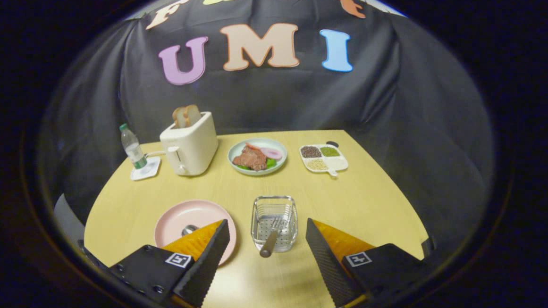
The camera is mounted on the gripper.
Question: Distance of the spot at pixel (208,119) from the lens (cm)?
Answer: 49 cm.

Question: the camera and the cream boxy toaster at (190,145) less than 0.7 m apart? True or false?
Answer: True.

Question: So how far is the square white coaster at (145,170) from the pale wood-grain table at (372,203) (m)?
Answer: 0.80 m.

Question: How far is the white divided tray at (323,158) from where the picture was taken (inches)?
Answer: 20 in.

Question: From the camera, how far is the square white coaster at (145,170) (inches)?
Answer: 18 in.

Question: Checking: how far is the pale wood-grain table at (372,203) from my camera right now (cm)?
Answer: 35 cm.

